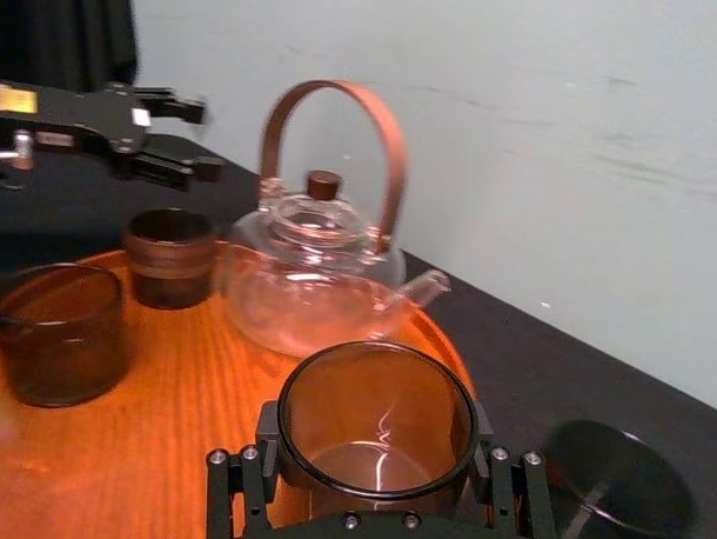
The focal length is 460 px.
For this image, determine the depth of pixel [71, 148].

33.1 cm

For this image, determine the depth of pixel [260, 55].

67.0 cm

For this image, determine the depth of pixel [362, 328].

33.0 cm

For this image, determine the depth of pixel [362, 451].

19.9 cm

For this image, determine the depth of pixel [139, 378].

29.7 cm

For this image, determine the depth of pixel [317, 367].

18.5 cm

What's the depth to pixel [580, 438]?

25.2 cm

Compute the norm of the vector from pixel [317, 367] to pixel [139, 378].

17.2 cm

